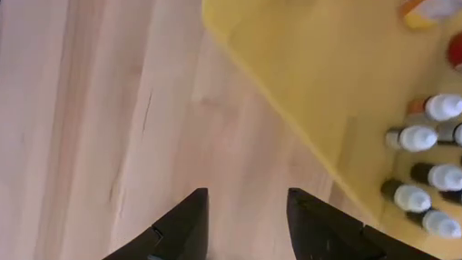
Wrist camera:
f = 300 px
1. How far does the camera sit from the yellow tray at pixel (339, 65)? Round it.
Maybe 24 centimeters.
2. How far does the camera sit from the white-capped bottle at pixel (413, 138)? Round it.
Maybe 20 centimeters.
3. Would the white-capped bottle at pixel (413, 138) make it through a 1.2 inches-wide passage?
yes
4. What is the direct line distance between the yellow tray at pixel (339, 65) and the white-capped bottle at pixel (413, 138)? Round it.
Estimated: 8 centimeters.
